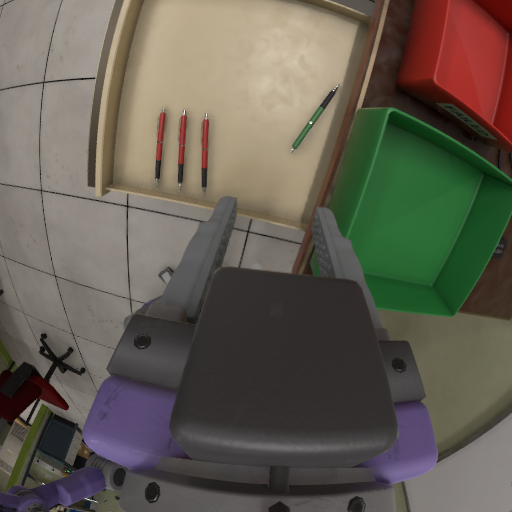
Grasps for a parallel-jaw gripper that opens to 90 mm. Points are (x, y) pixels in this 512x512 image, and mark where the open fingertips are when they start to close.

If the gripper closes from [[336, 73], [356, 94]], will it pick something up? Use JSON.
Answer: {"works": false, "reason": "misses"}

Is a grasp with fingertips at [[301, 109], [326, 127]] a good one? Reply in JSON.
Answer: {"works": true}

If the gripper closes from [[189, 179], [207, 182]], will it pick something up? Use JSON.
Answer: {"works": false, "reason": "off_balance"}

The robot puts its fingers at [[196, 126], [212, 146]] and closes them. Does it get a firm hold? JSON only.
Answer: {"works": false, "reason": "slips"}

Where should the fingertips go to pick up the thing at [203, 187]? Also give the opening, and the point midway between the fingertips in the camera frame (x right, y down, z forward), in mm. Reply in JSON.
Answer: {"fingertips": [[196, 143], [215, 147]], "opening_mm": 32, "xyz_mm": [-82, -178, 384]}

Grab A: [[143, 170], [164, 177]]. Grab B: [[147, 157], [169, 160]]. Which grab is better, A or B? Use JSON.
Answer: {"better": "B", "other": "off_balance"}

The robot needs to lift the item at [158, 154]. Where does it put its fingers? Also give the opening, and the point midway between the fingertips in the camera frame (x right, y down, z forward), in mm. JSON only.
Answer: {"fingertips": [[145, 154], [171, 161]], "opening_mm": 50, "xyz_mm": [-166, -166, 393]}

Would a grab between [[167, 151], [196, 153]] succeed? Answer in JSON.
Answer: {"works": true}

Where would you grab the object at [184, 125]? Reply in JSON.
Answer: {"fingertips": [[172, 151], [191, 151]]}

